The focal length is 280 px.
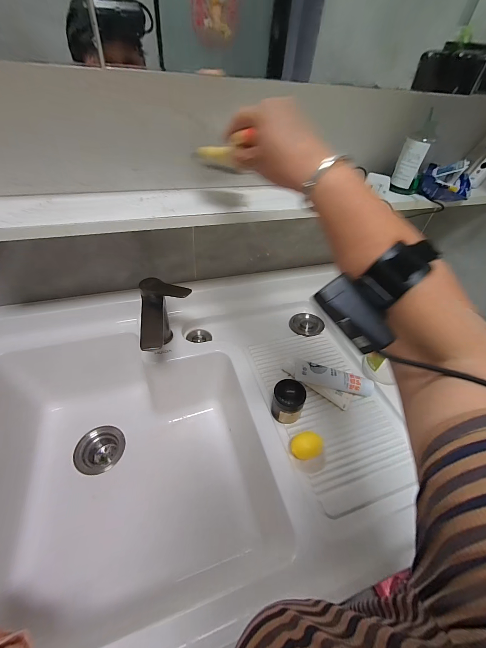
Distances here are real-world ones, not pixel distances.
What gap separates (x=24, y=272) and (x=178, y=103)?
1.478 feet

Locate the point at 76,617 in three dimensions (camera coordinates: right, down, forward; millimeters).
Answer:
(-270, 475, 445)

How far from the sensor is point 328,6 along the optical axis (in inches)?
42.46

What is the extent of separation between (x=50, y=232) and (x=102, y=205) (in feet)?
0.302

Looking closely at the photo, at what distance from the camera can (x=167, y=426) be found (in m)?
0.696

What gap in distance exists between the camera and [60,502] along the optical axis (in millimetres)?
563

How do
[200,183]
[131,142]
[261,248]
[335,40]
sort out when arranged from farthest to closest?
1. [335,40]
2. [261,248]
3. [200,183]
4. [131,142]

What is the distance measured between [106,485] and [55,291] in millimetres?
451

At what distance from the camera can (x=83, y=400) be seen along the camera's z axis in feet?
2.113

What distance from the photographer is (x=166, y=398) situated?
0.683m

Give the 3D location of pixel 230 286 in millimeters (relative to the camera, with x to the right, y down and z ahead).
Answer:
(-34, -106, 771)

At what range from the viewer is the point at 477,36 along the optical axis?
63.3 centimetres

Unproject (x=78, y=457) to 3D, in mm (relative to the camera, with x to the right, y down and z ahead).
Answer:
(-377, 306, 631)

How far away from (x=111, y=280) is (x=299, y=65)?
2.351m

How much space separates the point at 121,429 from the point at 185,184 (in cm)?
57.4

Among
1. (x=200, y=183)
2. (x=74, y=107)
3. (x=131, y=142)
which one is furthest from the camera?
(x=200, y=183)

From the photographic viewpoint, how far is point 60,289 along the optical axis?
0.619 m

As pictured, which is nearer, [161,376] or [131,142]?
[131,142]

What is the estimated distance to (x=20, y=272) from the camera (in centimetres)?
57.2

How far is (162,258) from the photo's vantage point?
0.642m

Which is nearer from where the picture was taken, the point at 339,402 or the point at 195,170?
the point at 195,170

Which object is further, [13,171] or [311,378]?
[311,378]

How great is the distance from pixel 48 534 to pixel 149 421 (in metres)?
0.267
